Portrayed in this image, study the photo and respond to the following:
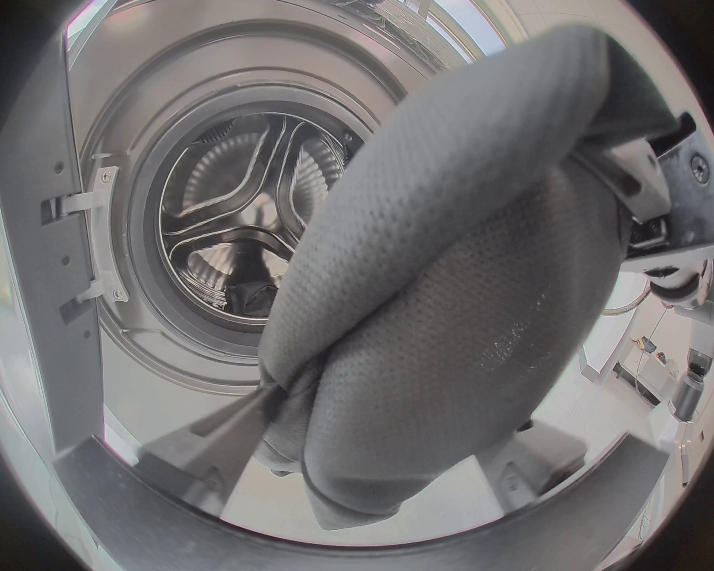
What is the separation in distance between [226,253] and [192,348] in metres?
0.302

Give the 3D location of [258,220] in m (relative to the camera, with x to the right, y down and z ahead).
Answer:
(-0.231, -0.152, 0.410)

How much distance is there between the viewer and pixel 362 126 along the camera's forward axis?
17.2 centimetres

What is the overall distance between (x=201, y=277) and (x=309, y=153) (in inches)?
16.01

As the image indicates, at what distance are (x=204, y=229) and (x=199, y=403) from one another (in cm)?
35.7

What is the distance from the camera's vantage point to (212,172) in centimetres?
32.2

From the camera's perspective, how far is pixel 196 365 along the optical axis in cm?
19.4

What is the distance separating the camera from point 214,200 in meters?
0.343

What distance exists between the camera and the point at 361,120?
169 mm

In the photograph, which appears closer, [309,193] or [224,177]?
[224,177]

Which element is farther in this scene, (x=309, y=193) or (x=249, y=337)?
(x=309, y=193)

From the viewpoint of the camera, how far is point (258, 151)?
35.0cm

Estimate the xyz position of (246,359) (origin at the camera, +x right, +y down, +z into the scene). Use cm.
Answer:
(-15.2, 10.3, 23.2)

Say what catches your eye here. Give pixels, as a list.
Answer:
- hanging cloth [462,298]

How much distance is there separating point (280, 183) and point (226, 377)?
1.324 ft

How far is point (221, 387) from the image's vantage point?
222mm

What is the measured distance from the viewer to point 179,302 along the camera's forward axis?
0.593ft

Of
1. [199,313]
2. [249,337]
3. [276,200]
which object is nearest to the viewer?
[199,313]
